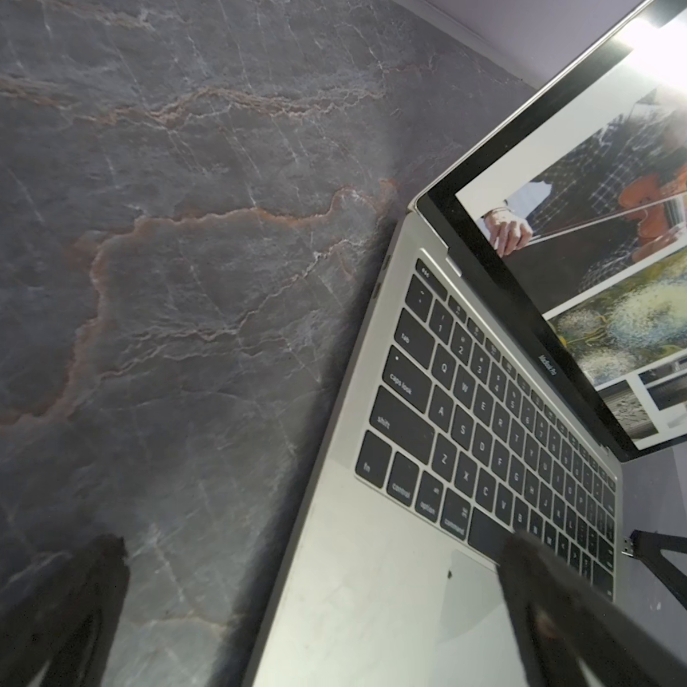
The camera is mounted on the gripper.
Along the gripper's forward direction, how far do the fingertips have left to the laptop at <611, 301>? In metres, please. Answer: Roughly 0.145 m.
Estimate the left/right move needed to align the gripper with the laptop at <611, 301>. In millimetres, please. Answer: 176 mm right.
